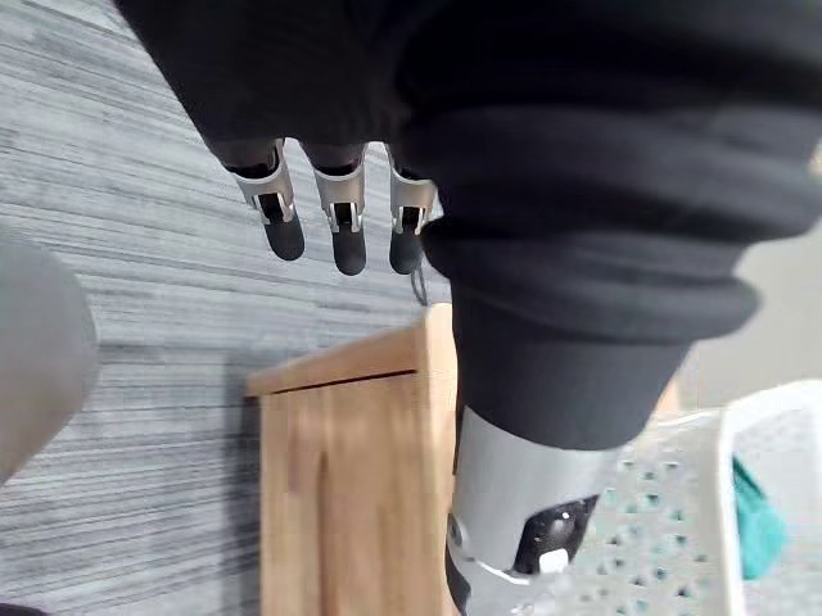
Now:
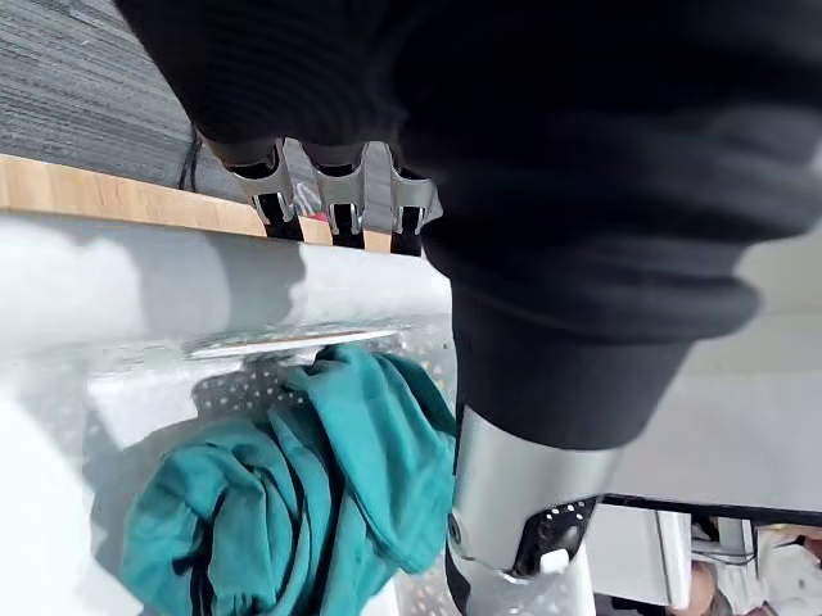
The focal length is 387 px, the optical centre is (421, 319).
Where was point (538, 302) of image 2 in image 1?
on the gripper
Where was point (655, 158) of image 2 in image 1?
on the gripper
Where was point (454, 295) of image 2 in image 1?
on the gripper
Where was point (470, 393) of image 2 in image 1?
on the gripper
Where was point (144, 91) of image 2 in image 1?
hidden
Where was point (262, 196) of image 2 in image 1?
on the gripper
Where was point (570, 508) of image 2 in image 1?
on the gripper
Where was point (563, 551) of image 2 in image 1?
on the gripper
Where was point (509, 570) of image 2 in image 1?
on the gripper
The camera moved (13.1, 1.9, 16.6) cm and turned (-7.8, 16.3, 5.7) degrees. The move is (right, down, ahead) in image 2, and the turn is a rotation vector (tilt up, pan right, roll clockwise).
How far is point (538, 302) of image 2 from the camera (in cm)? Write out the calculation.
Same point in image 1: it moves with the camera, so can't triangulate
Depth ≈ 5.3 cm
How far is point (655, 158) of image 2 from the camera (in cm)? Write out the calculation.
Same point in image 1: it moves with the camera, so can't triangulate
Depth ≈ 4.7 cm
